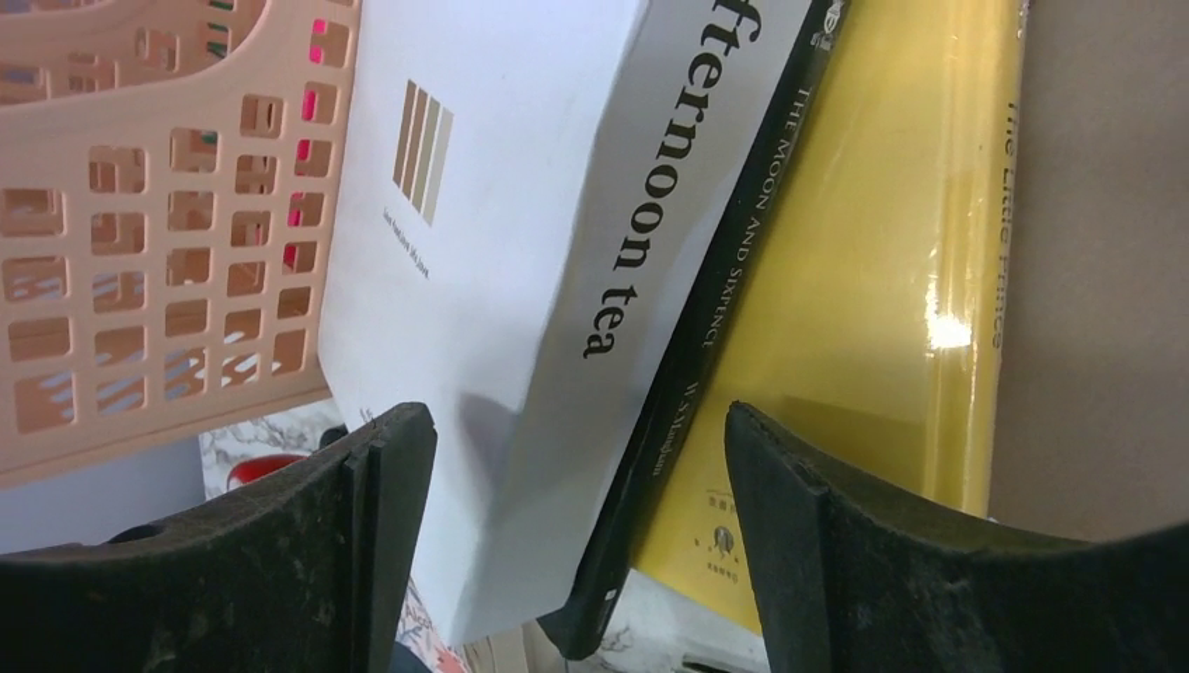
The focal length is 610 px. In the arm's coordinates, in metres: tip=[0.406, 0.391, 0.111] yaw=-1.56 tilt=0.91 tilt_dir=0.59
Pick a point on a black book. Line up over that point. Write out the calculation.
Black book: at (575, 624)
Where the gripper would land: (576, 417)
Error right in the image ~ -0.026 m
Error up in the image ~ -0.083 m
Image right, in the arm's axes = (cos(yaw), sin(yaw)) = (cos(-1.56), sin(-1.56)) = (0.011, -1.000)
Image up, in the arm's axes = (-sin(yaw), cos(yaw)) = (1.000, 0.011)
Move = error right * image right + error up * image up = -0.026 * (0.011, -1.000) + (-0.083) * (1.000, 0.011) = (-0.083, 0.025) m
Goal = tip + move = (0.406, 0.391) + (-0.083, 0.025) = (0.323, 0.416) m
Distance to move = sqrt((-0.083)**2 + 0.025**2) = 0.087 m
Lined up before moving (within 0.02 m)? 0.087 >= 0.02, so no
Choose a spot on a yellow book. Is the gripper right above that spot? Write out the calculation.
Yellow book: at (860, 349)
Where the gripper would land: (576, 417)
Error right in the image ~ 0.058 m
Error up in the image ~ 0.018 m
Image right, in the arm's axes = (cos(yaw), sin(yaw)) = (cos(-1.56), sin(-1.56)) = (0.011, -1.000)
Image up, in the arm's axes = (-sin(yaw), cos(yaw)) = (1.000, 0.011)
Move = error right * image right + error up * image up = 0.058 * (0.011, -1.000) + 0.018 * (1.000, 0.011) = (0.019, -0.058) m
Goal = tip + move = (0.406, 0.391) + (0.019, -0.058) = (0.425, 0.333) m
Distance to move = sqrt(0.019**2 + (-0.058)**2) = 0.061 m
Lined up (within 0.02 m)? 0.061 >= 0.02, so no
